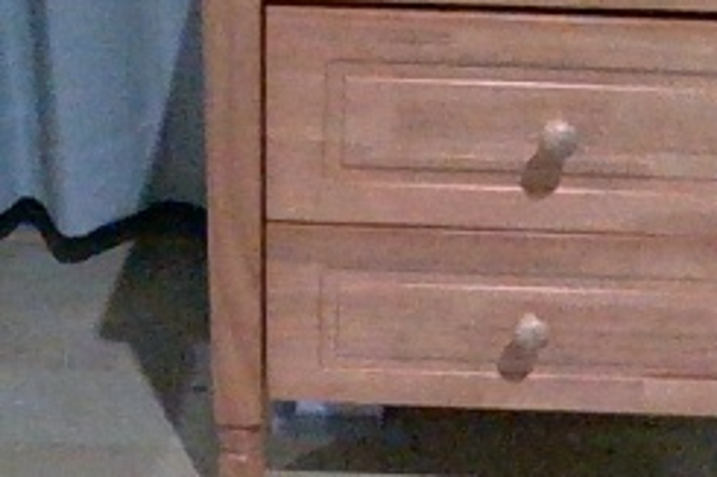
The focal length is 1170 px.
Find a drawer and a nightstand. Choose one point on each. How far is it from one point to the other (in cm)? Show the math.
Drawer: at (449, 118), depth ~ 73.5 cm
Nightstand: at (566, 59), depth ~ 71.5 cm
Gap across the image ~ 7.6 cm
Depth gap = 73.5 - 71.5 = 2.0 cm
Total distance = sqrt(gap across the image**2 + depth gap**2) = sqrt(7.6**2 + 2.0**2) = 7.9 cm
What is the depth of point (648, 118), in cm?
73.0
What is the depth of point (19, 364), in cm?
106.9
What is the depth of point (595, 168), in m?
0.750
